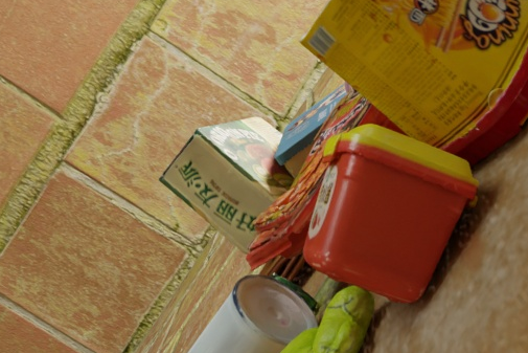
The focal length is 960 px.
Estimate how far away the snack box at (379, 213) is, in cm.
50.8
